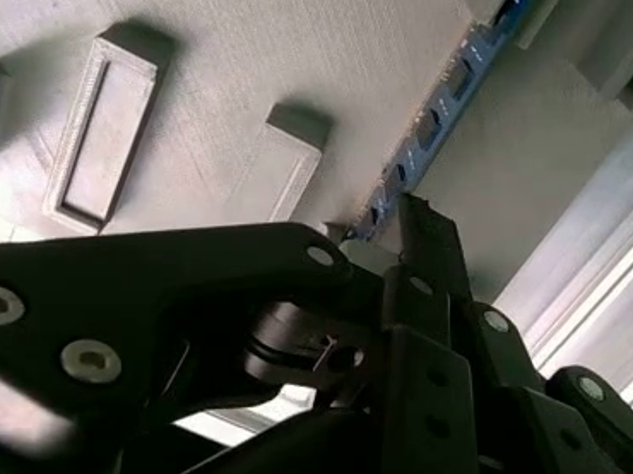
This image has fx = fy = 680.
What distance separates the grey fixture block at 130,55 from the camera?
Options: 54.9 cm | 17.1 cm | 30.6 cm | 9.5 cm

17.1 cm

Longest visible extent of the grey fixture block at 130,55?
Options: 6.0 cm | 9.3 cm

6.0 cm

